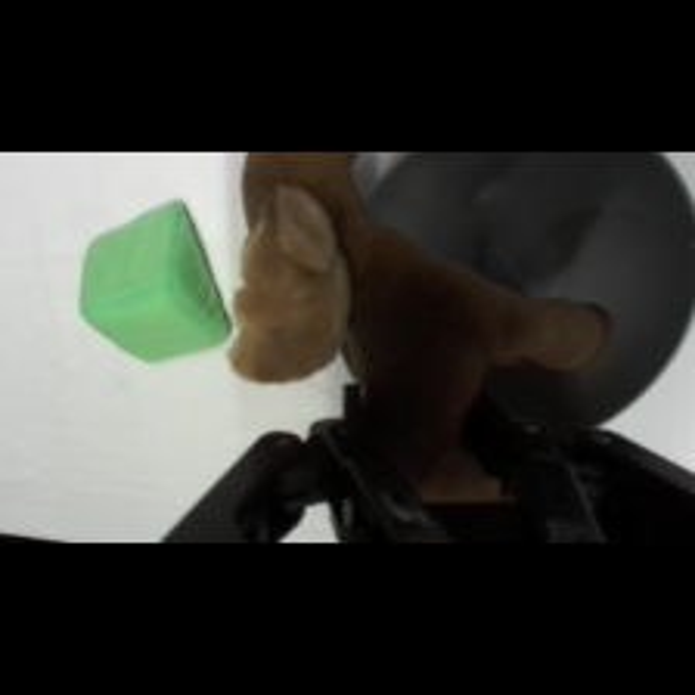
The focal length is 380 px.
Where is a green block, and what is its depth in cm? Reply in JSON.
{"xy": [150, 283], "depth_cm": 22.9}
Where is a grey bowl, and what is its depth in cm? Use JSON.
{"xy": [622, 265], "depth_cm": 20.4}
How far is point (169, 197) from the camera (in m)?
0.26
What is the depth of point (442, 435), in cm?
12.9
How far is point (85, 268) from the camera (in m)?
0.25
